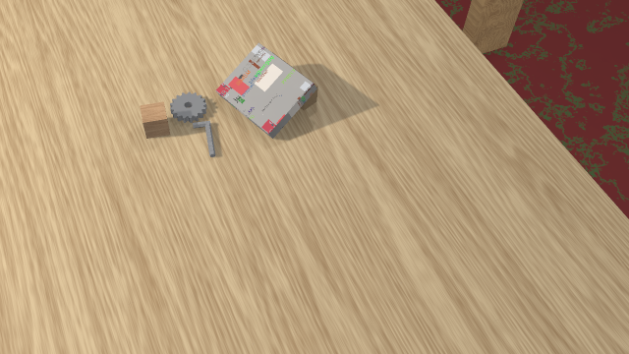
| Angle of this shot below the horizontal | 53° |
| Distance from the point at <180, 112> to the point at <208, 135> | 2.5 inches |
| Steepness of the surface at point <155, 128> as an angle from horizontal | 90° |
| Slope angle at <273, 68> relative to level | 25° |
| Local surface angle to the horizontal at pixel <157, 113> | 0° |
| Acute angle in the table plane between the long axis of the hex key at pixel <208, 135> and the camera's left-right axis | 78° |
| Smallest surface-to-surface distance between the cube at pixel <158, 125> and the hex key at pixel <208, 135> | 1.4 inches |
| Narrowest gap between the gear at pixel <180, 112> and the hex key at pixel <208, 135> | 0.2 inches |
